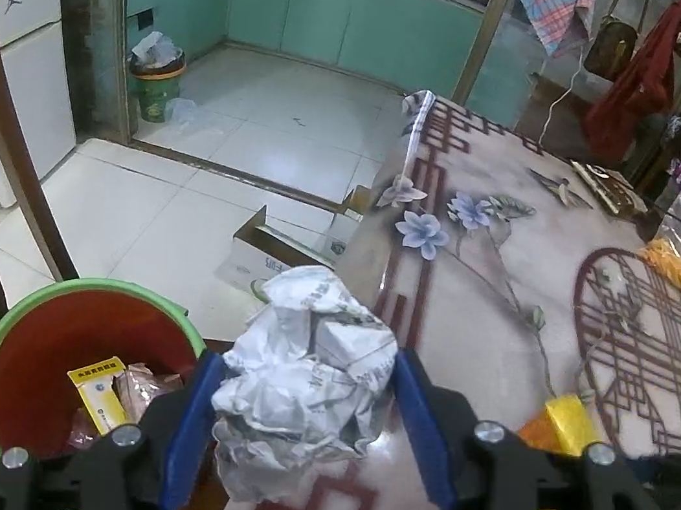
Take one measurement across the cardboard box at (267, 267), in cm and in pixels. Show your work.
Physical size ≈ 21.0 cm
Opposite edges: (248, 292), (292, 239)
Size in the image = sqrt((292 - 248)^2 + (292 - 239)^2) = 69 px
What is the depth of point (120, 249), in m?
1.22
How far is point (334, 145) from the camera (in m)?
1.85
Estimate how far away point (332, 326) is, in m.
0.12
